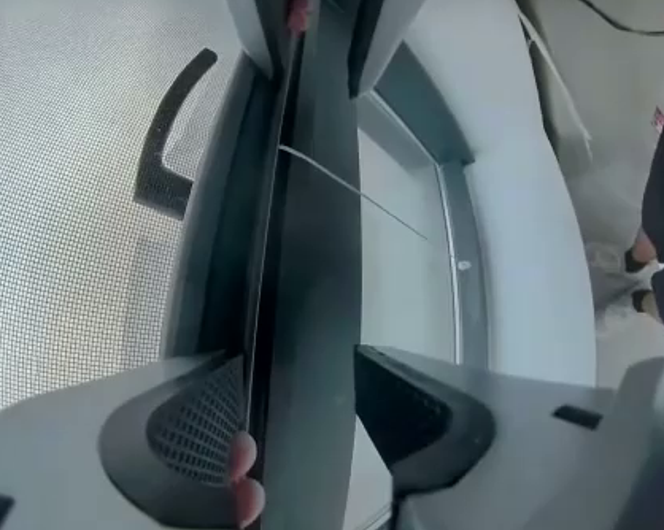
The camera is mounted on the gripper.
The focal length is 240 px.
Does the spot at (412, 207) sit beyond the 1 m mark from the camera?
no
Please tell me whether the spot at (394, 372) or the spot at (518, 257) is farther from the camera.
spot at (518, 257)
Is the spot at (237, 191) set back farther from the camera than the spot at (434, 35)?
no
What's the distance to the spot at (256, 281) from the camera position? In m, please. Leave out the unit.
0.119
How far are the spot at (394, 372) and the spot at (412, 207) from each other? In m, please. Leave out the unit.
0.549
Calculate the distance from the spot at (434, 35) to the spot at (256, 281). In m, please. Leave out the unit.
0.591
